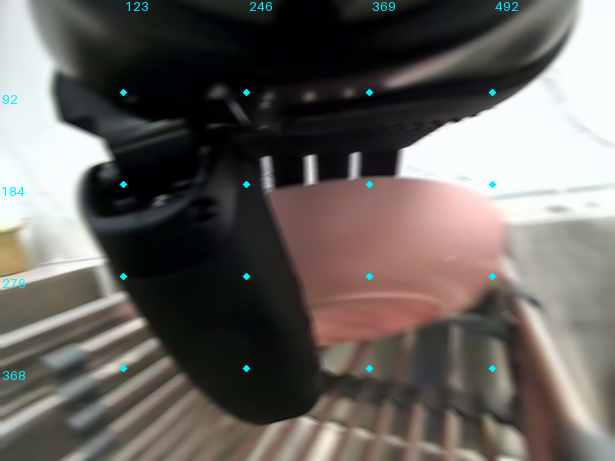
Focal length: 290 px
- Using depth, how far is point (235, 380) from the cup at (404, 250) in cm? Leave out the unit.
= 5.4
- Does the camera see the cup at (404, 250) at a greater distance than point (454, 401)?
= nope
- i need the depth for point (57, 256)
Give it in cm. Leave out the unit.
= 80.9
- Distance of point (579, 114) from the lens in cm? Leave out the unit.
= 27.6
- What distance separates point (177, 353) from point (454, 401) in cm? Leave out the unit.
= 14.7
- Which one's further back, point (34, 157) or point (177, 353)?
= point (34, 157)
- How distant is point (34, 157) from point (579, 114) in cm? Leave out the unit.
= 112.2
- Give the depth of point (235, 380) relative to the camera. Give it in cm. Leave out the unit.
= 6.9
